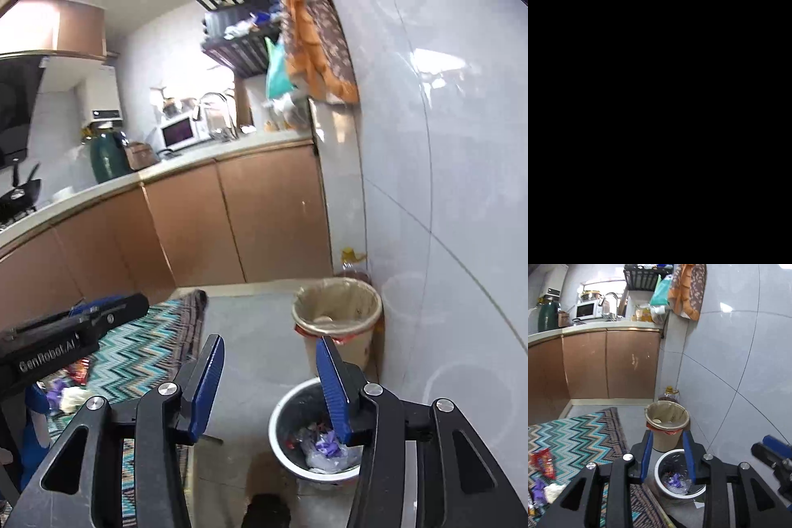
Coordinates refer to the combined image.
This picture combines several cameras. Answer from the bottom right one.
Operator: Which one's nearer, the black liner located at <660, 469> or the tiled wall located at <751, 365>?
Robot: the tiled wall
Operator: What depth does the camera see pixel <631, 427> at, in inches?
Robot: 40 inches
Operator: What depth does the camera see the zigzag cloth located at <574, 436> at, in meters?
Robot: 0.30 meters
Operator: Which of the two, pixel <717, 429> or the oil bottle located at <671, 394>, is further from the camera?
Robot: the oil bottle located at <671, 394>
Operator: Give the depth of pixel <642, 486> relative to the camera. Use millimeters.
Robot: 219 millimeters
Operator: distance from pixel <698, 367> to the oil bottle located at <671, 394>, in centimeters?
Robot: 32 centimeters
